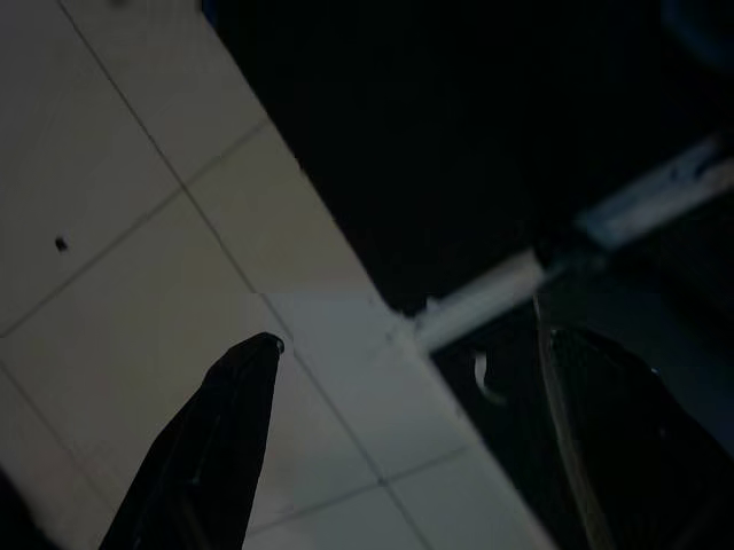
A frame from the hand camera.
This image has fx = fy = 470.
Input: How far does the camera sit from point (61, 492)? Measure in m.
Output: Close to 0.982 meters.
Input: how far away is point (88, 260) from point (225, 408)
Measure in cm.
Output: Close to 93.3 centimeters.
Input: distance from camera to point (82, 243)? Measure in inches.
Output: That's 34.0 inches.
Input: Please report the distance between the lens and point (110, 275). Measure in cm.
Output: About 85.3 centimeters.
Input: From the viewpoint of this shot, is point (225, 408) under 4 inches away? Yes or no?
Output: Yes
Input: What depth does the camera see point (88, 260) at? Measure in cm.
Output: Depth: 86.3 centimeters.
